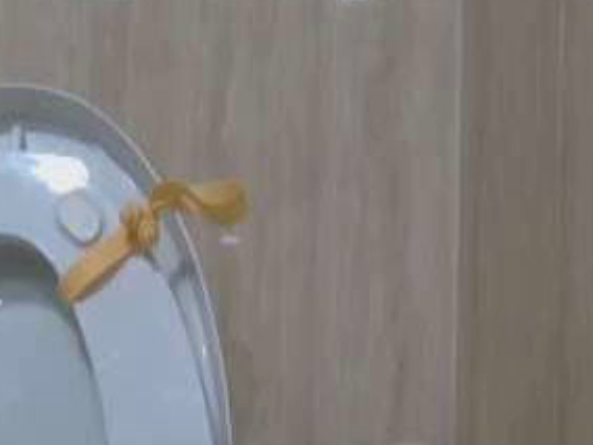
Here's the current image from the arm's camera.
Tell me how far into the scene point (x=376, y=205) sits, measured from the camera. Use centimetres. Depth: 86 centimeters.
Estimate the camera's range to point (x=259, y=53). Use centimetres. 85 centimeters, roughly.
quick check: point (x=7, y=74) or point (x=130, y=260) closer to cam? Should be point (x=130, y=260).
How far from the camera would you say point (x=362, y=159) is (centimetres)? Estimated at 86 centimeters.
